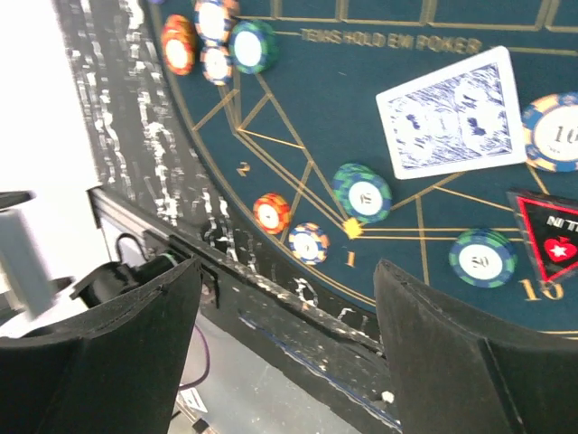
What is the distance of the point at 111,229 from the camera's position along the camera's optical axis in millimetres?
758

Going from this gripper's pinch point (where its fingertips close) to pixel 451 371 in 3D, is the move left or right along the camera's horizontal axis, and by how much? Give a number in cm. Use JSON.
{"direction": "right", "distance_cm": 3.7}

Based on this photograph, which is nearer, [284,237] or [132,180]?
[284,237]

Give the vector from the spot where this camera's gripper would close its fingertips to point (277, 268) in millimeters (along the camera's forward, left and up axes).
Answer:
(272, 12, -38)

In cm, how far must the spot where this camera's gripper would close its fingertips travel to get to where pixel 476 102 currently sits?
15.7

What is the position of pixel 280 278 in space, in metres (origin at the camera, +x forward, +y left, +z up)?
(0.424, 0.011, -0.068)

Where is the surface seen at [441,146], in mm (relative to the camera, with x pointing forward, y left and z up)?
(237, -102, 50)

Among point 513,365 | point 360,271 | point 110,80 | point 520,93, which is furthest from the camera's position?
point 110,80

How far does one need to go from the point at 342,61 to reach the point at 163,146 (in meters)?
0.311

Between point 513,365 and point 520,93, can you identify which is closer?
point 513,365

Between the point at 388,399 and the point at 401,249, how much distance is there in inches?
7.60

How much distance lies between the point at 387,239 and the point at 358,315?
0.337ft

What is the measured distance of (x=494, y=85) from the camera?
0.652ft

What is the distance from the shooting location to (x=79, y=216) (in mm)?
748

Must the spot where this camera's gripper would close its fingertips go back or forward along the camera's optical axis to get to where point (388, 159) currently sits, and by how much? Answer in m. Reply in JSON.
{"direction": "forward", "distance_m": 0.121}

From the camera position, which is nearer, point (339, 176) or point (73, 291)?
point (339, 176)

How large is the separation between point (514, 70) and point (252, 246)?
31.7cm

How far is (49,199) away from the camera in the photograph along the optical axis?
2.257 ft

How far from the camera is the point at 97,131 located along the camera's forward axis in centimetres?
61.6

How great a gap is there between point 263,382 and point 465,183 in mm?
452

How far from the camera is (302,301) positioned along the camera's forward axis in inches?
16.81

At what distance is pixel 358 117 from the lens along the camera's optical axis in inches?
10.81

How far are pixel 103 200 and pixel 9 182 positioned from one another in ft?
0.512

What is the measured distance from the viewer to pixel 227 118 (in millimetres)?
374

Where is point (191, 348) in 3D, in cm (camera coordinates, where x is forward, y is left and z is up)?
(70.3, 19.6, -25.5)

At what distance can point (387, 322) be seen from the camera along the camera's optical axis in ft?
0.415

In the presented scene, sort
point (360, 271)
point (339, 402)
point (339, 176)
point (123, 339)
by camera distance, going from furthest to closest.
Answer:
1. point (339, 402)
2. point (360, 271)
3. point (339, 176)
4. point (123, 339)
